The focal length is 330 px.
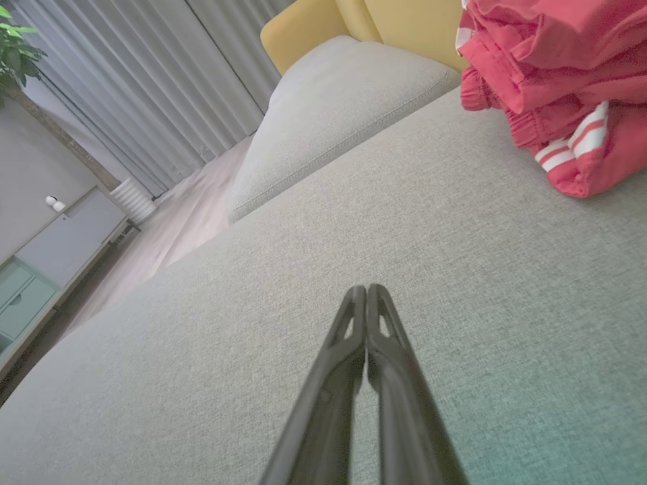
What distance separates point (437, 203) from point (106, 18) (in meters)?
4.13

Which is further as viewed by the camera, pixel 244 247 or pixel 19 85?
pixel 19 85

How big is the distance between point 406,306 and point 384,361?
117 millimetres

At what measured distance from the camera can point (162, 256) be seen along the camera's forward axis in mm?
2172

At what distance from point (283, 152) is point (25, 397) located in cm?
57.1

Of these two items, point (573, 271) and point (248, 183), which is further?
point (248, 183)

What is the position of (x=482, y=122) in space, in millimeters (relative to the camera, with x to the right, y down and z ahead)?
(139, -105, 283)

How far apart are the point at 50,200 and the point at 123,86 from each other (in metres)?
1.42

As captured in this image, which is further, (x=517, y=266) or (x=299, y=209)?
(x=299, y=209)

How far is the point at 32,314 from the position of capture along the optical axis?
6.809 ft

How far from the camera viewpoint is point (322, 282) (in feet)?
0.78

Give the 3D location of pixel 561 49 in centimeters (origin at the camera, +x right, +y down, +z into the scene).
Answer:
(11.0, -9.0, 14.6)

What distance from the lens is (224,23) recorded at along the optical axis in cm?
334.8

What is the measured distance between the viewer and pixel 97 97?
3589mm

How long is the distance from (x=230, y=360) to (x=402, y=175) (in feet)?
0.66

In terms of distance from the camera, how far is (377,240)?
0.24 m

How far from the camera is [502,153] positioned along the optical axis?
23.2cm

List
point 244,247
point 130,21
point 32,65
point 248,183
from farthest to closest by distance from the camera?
1. point 130,21
2. point 32,65
3. point 248,183
4. point 244,247

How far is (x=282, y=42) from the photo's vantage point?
268.3 centimetres

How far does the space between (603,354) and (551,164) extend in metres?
0.12

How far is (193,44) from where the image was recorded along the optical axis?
3.41 m

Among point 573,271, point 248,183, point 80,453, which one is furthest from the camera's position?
point 248,183

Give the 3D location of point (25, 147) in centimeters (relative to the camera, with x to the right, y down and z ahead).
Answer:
(-238.7, -76.1, 291.9)
